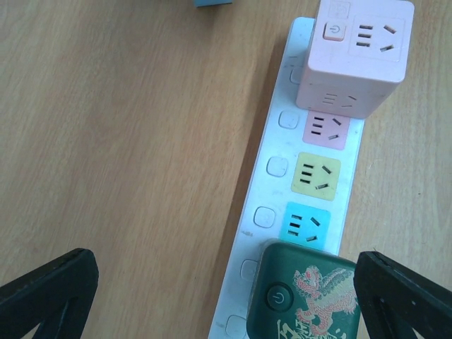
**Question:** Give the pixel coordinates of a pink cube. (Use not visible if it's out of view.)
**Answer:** (360, 57)

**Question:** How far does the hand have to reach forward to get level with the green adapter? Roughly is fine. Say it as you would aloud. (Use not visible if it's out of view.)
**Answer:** Three centimetres.

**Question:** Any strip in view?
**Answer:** Yep.

